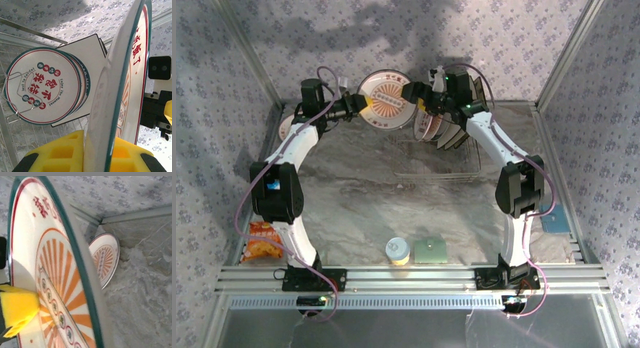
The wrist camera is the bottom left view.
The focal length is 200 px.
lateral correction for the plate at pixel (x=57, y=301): 2.4 cm to the left
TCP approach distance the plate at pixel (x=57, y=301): 5.0 cm
